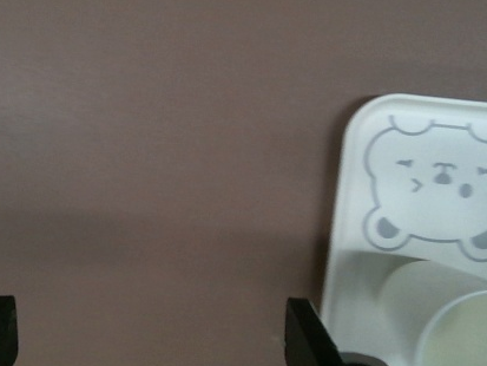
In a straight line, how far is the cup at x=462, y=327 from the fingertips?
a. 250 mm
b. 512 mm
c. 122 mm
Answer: a
